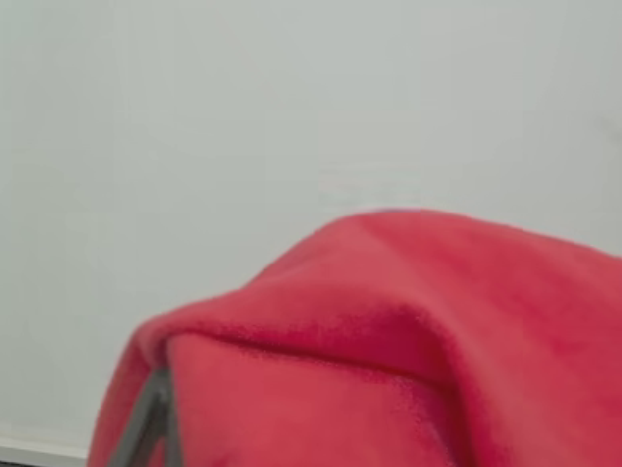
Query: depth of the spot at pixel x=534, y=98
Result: 63.1 centimeters, roughly.
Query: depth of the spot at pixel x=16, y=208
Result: 73.9 centimeters, roughly.
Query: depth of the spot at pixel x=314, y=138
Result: 66.9 centimeters, roughly.
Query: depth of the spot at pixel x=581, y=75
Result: 62.0 centimeters, roughly.
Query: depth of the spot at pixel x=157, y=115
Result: 68.4 centimeters, roughly.
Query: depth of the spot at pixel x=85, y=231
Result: 73.3 centimeters, roughly.
